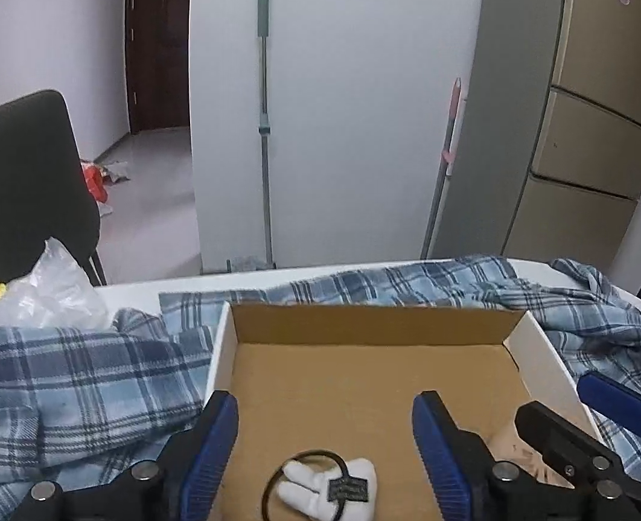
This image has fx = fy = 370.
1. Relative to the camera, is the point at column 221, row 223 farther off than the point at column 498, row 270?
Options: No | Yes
Yes
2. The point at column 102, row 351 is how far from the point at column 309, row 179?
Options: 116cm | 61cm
116cm
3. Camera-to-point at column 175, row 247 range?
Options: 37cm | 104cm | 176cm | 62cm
176cm
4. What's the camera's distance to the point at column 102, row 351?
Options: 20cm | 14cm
20cm
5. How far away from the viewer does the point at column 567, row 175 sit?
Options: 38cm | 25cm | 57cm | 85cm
85cm
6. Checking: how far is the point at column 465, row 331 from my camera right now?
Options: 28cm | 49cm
28cm
